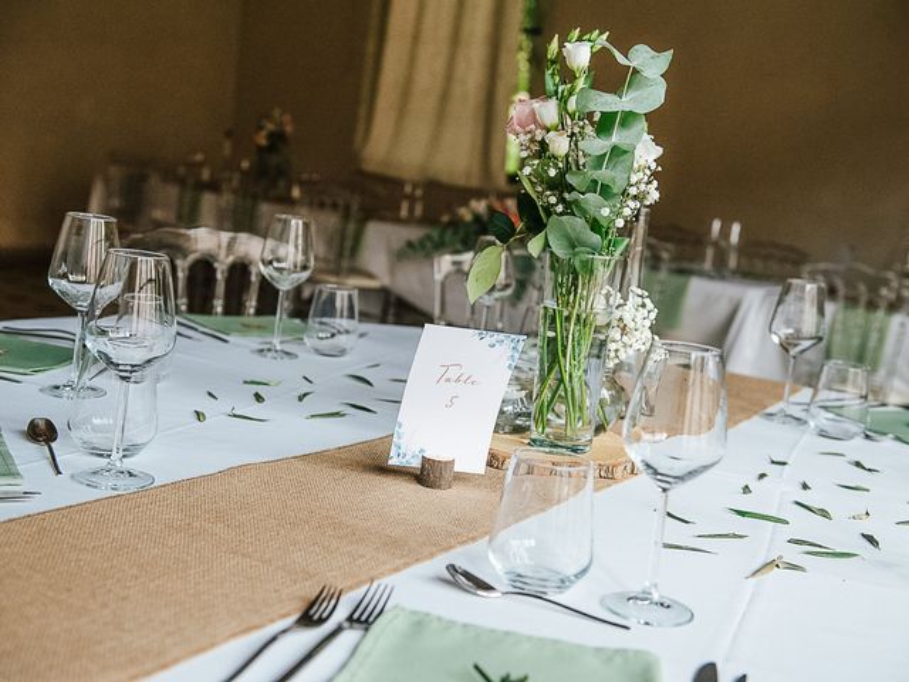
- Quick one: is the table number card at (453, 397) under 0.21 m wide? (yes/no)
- yes
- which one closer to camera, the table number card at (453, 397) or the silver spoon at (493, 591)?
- the silver spoon
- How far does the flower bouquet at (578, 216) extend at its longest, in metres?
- approx. 0.41 m
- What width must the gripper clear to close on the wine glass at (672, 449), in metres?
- approx. 0.08 m
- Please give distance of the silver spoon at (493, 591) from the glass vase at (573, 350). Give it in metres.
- approx. 0.40 m
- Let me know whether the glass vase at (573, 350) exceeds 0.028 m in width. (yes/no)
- yes
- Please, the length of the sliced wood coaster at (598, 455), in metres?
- approx. 0.15 m
